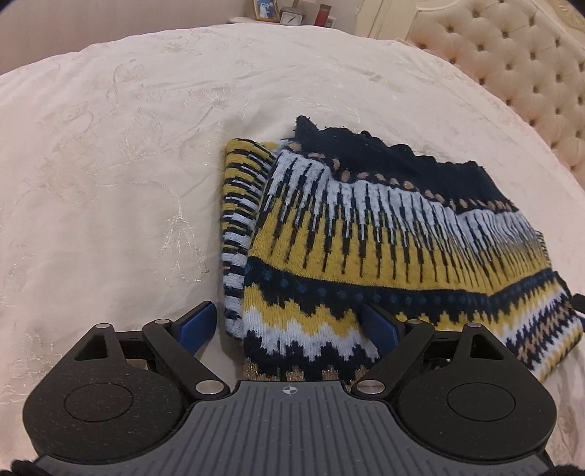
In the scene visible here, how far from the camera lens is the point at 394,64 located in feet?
1.985

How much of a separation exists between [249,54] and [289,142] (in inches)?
10.02

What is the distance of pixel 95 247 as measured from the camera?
125 mm

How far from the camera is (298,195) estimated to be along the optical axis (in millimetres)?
172

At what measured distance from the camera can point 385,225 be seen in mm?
183

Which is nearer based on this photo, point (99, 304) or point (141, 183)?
point (99, 304)

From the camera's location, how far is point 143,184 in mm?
157

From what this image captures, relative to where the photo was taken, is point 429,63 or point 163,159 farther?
point 429,63

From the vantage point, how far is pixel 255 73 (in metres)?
0.298

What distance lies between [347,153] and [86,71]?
33.3 centimetres

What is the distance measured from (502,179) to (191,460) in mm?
554

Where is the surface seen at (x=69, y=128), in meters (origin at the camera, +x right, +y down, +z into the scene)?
(-0.195, -0.105, 0.165)

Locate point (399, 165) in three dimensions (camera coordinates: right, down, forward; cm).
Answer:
(10.7, -7.8, 23.9)

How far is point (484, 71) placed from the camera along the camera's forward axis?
29.37 inches

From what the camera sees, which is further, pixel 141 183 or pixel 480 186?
pixel 480 186

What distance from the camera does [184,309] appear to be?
0.403 feet

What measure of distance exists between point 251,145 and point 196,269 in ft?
0.344

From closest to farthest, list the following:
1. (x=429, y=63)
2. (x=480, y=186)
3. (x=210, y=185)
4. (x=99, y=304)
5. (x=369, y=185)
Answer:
1. (x=99, y=304)
2. (x=210, y=185)
3. (x=369, y=185)
4. (x=480, y=186)
5. (x=429, y=63)

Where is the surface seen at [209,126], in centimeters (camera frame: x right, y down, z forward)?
(-6.6, -10.0, 20.6)

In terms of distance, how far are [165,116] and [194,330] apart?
18.9 centimetres

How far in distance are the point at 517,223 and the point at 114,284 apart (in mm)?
423

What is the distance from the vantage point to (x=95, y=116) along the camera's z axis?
0.589ft

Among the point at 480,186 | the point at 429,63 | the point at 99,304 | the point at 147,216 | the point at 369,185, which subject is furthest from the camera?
the point at 429,63
